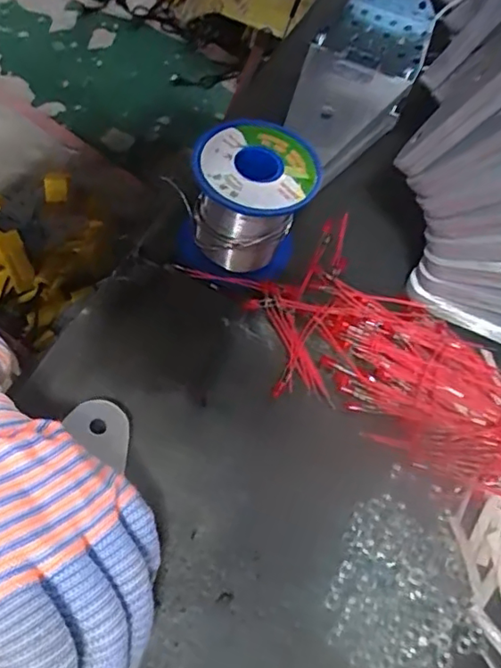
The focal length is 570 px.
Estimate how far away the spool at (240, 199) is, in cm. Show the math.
Edges: (263, 120), (237, 277)
Real size ≈ 8.7 cm
Size in pixels = √((263 - 237)² + (277 - 120)²) = 159 px
Depth = focal length × real size / size in pixels = 570 × 8.7 / 159 = 31.2 cm
